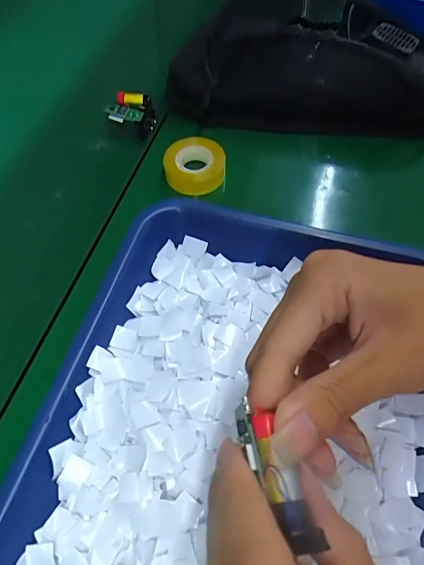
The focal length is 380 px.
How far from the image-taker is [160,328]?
0.27 meters

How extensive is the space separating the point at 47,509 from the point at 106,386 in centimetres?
7.5

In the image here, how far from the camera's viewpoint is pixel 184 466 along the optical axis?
22.4 centimetres

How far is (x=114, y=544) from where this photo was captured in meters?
0.22

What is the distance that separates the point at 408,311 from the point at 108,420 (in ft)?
0.60

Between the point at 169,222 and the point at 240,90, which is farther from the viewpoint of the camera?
the point at 240,90

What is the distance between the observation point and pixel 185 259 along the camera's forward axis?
0.31 m

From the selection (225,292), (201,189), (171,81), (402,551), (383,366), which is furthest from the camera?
(171,81)

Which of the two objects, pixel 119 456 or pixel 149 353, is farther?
pixel 149 353

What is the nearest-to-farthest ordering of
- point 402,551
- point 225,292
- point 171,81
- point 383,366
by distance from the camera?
point 383,366, point 402,551, point 225,292, point 171,81

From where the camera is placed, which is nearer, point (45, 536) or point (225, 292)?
point (45, 536)

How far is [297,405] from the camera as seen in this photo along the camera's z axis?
0.444 ft

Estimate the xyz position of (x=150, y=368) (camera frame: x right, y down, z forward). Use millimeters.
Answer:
(-41, 58, 252)

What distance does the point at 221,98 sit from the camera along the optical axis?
39.0 cm

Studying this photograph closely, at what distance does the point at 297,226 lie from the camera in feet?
0.97

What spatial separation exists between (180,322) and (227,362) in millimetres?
47

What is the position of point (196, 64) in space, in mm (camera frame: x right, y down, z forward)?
(-16, -222, 385)

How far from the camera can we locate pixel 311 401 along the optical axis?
0.14 m

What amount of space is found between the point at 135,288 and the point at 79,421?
0.10 m

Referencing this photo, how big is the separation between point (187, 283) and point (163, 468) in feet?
0.43

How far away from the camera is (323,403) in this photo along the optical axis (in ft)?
0.45

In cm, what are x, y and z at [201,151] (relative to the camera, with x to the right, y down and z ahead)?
(-1.0, -12.6, 36.5)

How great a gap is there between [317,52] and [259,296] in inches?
10.01
